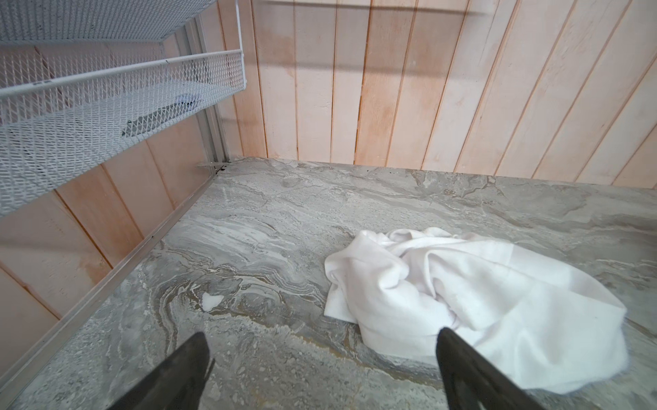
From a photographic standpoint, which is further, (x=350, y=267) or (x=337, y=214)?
(x=337, y=214)

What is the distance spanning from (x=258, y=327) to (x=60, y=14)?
28.6 centimetres

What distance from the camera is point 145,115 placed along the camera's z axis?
0.207 metres

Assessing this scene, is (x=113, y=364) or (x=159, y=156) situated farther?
(x=159, y=156)

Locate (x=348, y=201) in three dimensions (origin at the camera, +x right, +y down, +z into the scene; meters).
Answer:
(0.039, -0.013, 0.352)

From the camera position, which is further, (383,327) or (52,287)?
(52,287)

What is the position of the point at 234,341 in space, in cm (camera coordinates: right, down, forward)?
(-7.4, 10.3, 19.4)

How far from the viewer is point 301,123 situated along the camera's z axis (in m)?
0.444

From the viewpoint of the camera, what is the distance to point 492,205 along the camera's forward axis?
353 mm

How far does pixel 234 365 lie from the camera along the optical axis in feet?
0.592

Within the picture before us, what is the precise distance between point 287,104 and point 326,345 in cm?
38.0

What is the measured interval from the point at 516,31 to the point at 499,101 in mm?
91

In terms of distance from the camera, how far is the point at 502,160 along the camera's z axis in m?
0.438

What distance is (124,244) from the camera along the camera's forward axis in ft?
1.040

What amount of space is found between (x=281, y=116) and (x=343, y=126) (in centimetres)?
12.0

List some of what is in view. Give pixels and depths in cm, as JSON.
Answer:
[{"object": "cloth", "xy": [462, 295], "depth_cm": 15.1}]

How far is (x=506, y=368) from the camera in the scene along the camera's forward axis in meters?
0.153

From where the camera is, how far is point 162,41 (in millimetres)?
323
